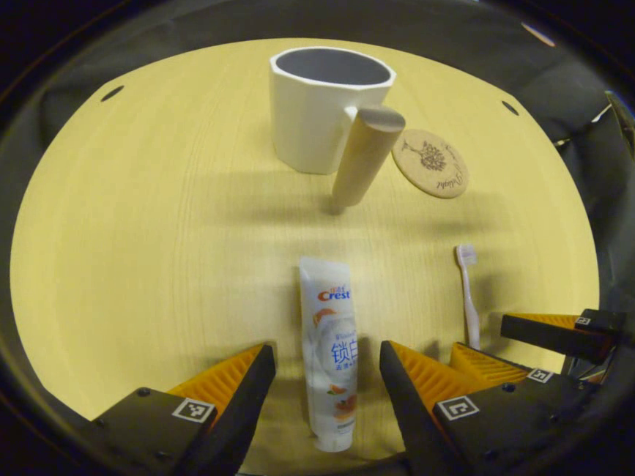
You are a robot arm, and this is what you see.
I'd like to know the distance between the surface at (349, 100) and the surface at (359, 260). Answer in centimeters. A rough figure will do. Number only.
12
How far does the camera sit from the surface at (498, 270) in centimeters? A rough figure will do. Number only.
19
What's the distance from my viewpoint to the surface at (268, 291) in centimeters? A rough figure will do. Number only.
16
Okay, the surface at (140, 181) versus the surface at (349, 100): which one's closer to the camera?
surface at (349, 100)
